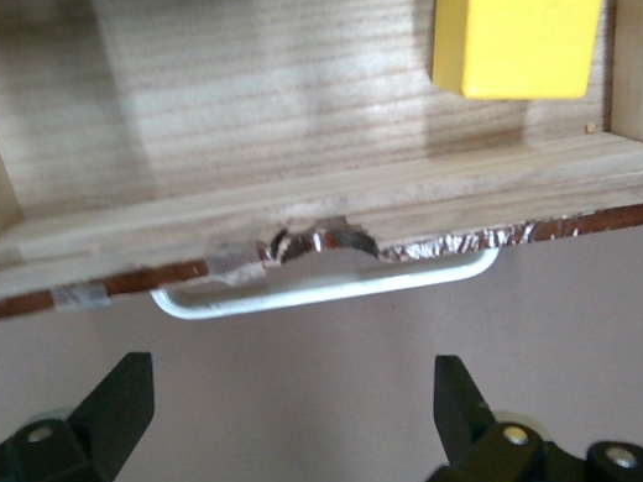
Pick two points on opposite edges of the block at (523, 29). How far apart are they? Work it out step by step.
True size ≈ 6.3 cm
Opposite edges: (435, 28), (596, 30)
Size in pixels = sqrt((596 - 435)^2 + (30 - 28)^2) = 161 px
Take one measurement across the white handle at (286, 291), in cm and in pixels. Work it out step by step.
True size ≈ 15.5 cm
Opposite edges: (160, 306), (489, 267)
Size in pixels = sqrt((489 - 160)^2 + (306 - 267)^2) = 331 px
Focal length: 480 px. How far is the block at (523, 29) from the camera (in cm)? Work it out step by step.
Depth = focal length * true size / size in pixels = 480 * 6.3 / 161 = 18.8 cm
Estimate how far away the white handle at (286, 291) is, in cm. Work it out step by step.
Depth = focal length * true size / size in pixels = 480 * 15.5 / 331 = 22.5 cm
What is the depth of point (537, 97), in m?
0.185
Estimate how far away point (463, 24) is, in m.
0.181
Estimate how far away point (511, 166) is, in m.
0.213
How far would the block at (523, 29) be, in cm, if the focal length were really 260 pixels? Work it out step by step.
Depth = focal length * true size / size in pixels = 260 * 6.3 / 161 = 10.2 cm
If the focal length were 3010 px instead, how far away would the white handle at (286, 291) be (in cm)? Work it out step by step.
Depth = focal length * true size / size in pixels = 3010 * 15.5 / 331 = 141.0 cm
